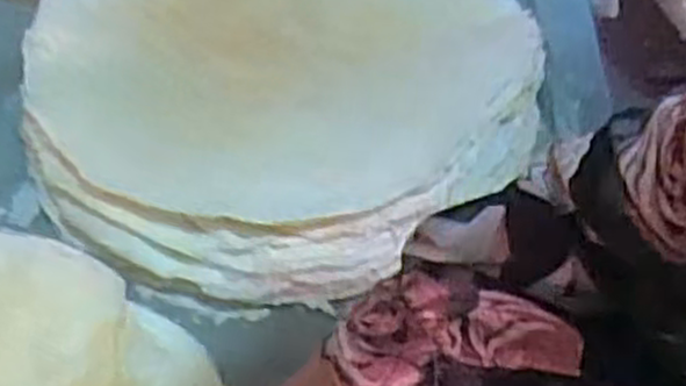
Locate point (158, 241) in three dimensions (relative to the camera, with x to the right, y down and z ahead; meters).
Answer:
(-0.115, 0.030, 0.551)

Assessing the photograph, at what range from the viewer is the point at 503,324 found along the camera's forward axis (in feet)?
1.221

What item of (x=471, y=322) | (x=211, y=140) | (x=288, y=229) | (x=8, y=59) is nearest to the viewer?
(x=471, y=322)

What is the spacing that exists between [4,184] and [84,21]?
0.136 m

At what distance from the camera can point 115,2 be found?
677 mm

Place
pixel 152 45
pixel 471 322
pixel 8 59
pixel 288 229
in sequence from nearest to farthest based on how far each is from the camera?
1. pixel 471 322
2. pixel 288 229
3. pixel 152 45
4. pixel 8 59

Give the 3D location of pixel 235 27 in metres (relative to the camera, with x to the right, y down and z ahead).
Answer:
(-0.085, -0.130, 0.698)

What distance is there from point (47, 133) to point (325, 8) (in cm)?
23.7

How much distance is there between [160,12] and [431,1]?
0.206 meters

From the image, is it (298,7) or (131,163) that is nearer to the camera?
(131,163)

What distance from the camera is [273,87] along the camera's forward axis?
65.3 centimetres

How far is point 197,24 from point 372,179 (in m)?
0.229

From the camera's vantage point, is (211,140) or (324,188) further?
(211,140)

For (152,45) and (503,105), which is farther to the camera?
(152,45)

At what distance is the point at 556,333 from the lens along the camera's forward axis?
1.212 ft

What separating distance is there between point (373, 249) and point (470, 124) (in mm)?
99

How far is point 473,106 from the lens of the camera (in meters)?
0.571

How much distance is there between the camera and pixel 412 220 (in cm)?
55.2

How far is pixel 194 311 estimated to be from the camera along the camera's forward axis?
1.926ft

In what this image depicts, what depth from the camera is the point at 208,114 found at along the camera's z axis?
24.71 inches

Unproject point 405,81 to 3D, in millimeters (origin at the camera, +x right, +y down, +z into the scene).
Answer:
(41, -75, 607)

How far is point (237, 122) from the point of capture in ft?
2.030

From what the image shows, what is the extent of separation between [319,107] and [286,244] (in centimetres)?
11.7
